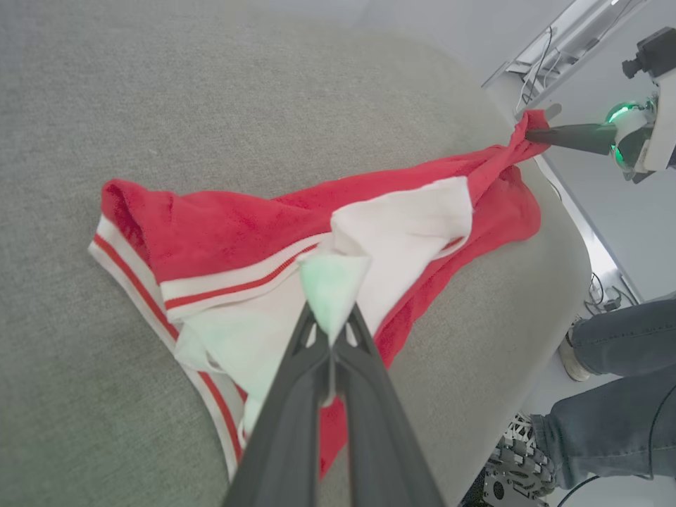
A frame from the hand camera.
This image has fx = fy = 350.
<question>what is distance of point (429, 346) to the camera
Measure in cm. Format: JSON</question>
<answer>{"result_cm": 27.1}</answer>
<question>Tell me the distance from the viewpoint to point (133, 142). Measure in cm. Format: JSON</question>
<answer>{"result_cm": 22.0}</answer>
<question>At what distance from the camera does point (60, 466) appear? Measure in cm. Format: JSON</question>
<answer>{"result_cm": 13.9}</answer>
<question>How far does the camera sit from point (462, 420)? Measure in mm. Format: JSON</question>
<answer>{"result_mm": 262}</answer>
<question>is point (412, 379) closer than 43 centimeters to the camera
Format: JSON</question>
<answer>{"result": true}</answer>
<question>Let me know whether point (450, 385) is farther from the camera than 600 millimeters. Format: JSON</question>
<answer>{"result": false}</answer>
